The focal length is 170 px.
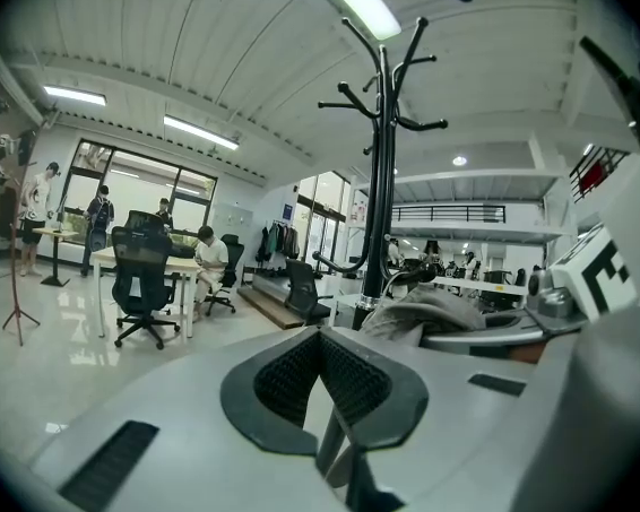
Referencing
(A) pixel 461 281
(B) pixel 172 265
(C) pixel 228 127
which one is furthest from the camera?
(C) pixel 228 127

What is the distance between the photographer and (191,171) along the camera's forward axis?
3083 millimetres

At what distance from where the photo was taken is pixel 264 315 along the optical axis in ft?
8.098

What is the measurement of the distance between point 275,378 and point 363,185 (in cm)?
186.6

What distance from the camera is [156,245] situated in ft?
3.260

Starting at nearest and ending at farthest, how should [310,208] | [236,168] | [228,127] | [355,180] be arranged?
[355,180], [228,127], [236,168], [310,208]

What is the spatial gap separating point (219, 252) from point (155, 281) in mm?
1100

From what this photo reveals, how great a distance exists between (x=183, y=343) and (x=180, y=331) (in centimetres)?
22.8

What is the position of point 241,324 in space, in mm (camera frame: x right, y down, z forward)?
(-1006, 904, 2014)

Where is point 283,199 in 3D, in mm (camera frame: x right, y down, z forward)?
(-991, -1532, 4399)

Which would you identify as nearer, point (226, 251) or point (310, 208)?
point (226, 251)

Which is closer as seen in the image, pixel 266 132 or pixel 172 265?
pixel 172 265

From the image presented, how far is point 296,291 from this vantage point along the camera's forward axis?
1804 mm

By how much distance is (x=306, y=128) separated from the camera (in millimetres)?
2108

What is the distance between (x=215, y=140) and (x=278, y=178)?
6.274 ft

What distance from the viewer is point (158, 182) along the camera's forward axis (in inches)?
104.27

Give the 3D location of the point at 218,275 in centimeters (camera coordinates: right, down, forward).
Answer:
(-133.3, 26.7, 204.9)

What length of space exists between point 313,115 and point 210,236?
212.4 cm

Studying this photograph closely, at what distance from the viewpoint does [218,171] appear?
11.121 ft

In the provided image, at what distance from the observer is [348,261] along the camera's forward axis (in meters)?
1.754

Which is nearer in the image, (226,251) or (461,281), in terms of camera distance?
(461,281)

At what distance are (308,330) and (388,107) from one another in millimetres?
435

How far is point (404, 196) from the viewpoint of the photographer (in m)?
1.691
